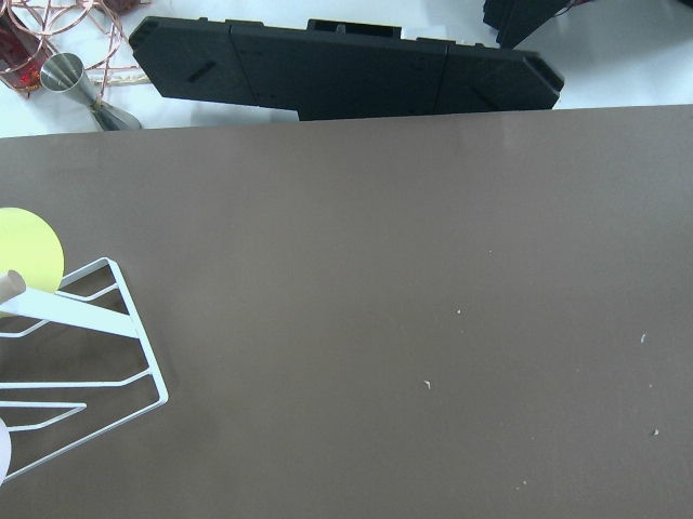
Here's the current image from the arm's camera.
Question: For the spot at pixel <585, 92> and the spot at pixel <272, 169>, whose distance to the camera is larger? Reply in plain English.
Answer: That's the spot at pixel <585, 92>.

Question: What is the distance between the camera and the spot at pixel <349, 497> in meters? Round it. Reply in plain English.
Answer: Roughly 0.38 metres from the viewpoint.

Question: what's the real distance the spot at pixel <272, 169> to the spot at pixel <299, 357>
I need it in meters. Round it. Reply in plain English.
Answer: The distance is about 0.17 metres.

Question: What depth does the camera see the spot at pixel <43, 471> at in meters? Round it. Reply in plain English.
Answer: Depth: 0.40 metres.

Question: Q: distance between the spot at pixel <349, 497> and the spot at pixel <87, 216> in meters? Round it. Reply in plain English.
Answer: 0.32 metres or so.

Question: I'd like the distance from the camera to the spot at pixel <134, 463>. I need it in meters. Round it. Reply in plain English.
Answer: The camera is 0.40 metres from the spot at pixel <134, 463>.

